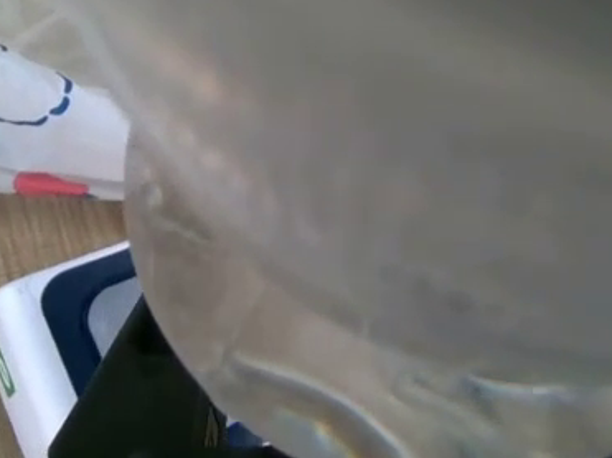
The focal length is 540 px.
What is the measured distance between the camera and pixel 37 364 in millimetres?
190

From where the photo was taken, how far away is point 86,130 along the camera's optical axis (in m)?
0.20

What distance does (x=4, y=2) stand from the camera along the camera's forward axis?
27.4 centimetres

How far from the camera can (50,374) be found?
0.19 metres

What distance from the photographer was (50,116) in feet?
0.64

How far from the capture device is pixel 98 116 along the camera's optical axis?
202mm

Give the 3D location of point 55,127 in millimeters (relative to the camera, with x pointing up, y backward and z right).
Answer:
(37, -200, -92)

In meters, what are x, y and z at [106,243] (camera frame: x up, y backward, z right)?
(-0.007, -0.258, -0.094)

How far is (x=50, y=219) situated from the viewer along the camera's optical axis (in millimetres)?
249

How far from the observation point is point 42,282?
0.20 metres

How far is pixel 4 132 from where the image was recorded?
7.76 inches
